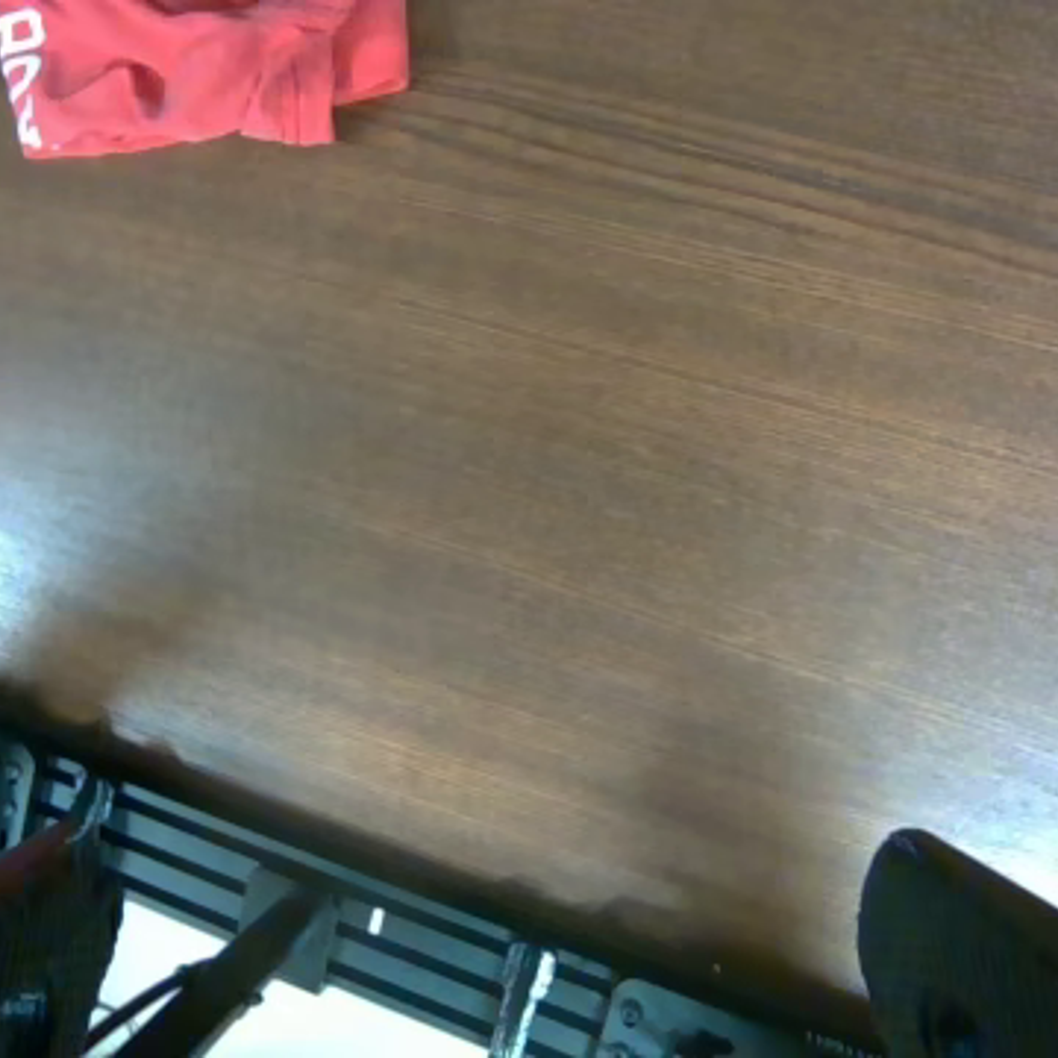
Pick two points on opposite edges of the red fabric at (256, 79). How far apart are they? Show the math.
Real size ~ 19.1 cm
Endpoints: (4, 79), (407, 79)
Size in the image = 407 - 4 = 403 px
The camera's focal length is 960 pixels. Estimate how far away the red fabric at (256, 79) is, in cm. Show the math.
Depth = focal length * real size / size in the image = 960 * 19.1 / 403 = 45.5 cm
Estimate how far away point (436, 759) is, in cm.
44.7
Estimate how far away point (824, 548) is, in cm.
39.6
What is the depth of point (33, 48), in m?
0.436
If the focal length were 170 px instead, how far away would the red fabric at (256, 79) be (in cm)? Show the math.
Depth = focal length * real size / size in the image = 170 * 19.1 / 403 = 8.1 cm
